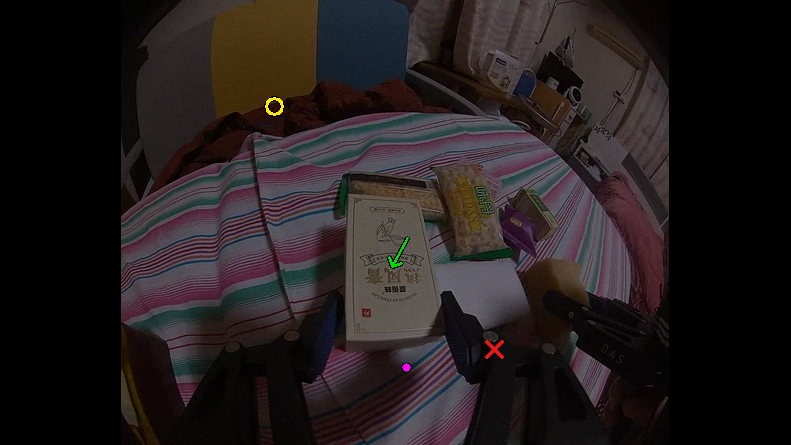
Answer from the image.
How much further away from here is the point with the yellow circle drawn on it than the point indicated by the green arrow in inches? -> 15.6 in
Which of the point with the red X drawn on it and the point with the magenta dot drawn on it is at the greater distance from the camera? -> the point with the magenta dot drawn on it
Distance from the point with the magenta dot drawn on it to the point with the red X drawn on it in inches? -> 3.2 in
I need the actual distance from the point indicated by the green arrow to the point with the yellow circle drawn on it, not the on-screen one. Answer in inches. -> 28.0 in
